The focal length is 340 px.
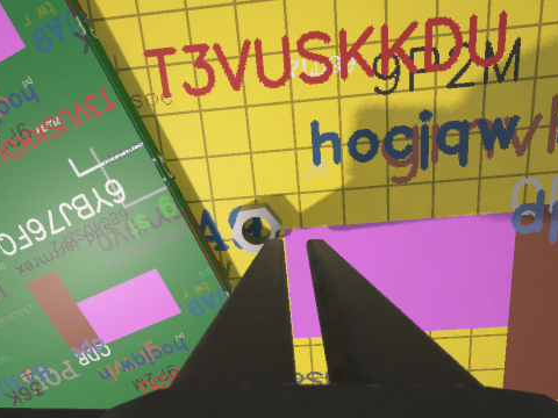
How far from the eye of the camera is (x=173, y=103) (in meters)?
0.143

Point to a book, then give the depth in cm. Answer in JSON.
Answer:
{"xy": [38, 215], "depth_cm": 14.7}

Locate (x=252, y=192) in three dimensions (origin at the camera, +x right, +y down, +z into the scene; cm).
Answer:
(-1.2, -0.8, 15.2)

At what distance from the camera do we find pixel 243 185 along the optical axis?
0.151m

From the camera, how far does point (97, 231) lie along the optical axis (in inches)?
5.85

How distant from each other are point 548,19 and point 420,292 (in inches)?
4.78

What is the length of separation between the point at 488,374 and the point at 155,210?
0.590ft

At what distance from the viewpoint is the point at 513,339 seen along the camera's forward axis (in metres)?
0.167

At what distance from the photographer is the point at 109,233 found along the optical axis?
149 millimetres

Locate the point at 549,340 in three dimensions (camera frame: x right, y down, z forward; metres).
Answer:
(0.130, 0.063, 0.167)

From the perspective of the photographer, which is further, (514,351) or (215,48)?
(514,351)

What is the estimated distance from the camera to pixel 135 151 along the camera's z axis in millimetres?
140

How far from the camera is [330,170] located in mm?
149

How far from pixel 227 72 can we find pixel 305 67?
3.2 cm

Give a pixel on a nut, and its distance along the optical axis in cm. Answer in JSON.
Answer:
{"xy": [250, 239], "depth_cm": 15.2}

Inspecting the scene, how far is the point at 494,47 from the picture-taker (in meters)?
0.136

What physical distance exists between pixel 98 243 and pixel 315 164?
4.02 inches
